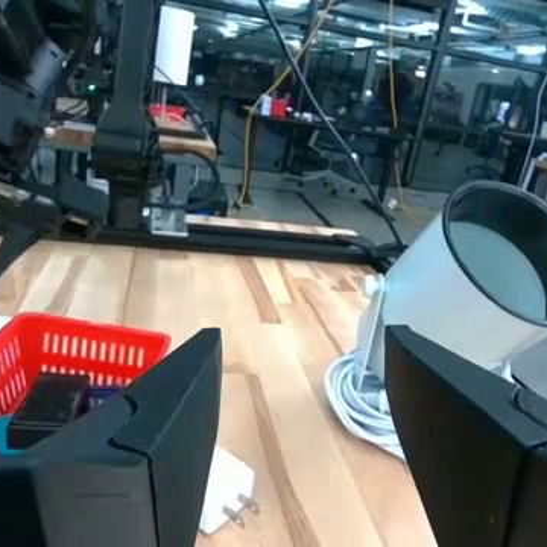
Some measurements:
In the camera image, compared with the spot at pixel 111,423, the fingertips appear higher.
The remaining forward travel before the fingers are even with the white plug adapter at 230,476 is 5 inches.
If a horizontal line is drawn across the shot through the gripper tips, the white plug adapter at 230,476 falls below it.
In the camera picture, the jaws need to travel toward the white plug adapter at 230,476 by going down.
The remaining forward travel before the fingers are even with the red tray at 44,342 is 9 inches.
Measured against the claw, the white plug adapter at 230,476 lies left.
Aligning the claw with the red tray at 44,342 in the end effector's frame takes 7 inches left and 5 inches down.
